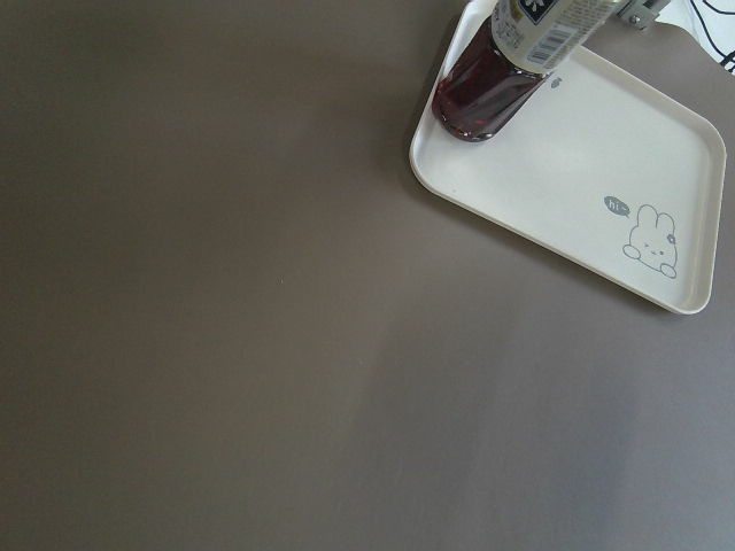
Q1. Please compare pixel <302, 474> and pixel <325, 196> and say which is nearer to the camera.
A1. Pixel <302, 474>

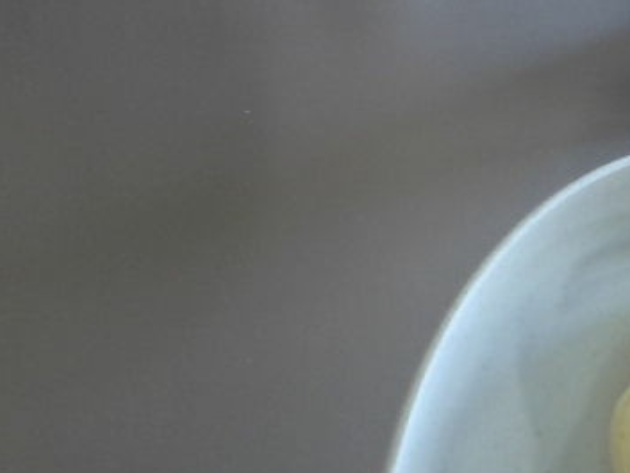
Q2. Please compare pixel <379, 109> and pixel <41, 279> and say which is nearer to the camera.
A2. Pixel <41, 279>

